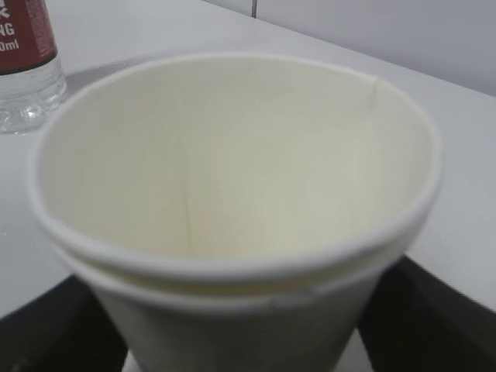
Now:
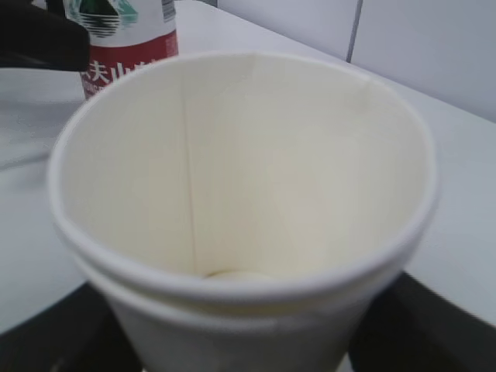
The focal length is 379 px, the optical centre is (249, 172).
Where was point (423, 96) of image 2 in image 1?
[326, 44]
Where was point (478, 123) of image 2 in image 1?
[377, 64]
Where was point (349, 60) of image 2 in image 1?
[254, 16]
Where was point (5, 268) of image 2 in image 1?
out of view
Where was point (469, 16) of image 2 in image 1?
out of view
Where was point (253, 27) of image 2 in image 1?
out of view
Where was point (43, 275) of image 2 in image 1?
out of view
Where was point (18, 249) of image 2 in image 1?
out of view
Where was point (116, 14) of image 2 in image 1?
out of view
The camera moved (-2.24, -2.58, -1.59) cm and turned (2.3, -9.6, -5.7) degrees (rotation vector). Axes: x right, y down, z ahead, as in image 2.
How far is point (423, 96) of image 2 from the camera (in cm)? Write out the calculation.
Same point in image 1: (326, 44)
Lens distortion: small
Corrected for the turn = (326, 44) rotated by (-2.3, 9.6, 5.7) degrees = (406, 66)
Shift in y = 66 - 96 = -30 px
Pixels from centre = 66 - 172 = -106 px
Depth = (focal length · move down - pixels from centre · move ahead) / shift = (379 · (-2.58) - (-106) · (-1.59)) / (-30) = (-977.82 - 168.54) / (-30) = -1146.36 / (-30) = 38.2 cm
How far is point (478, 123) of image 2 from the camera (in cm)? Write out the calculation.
Same point in image 1: (377, 64)
Lens distortion: small
Corrected for the turn = (377, 64) rotated by (-2.3, 9.6, 5.7) degrees = (461, 90)
Shift in y = 90 - 123 = -33 px
Pixels from centre = 90 - 172 = -82 px
Depth = (focal length · move down - pixels from centre · move ahead) / shift = (379 · (-2.58) - (-82) · (-1.59)) / (-33) = (-977.82 - 130.38) / (-33) = -1108.2 / (-33) = 33.6 cm
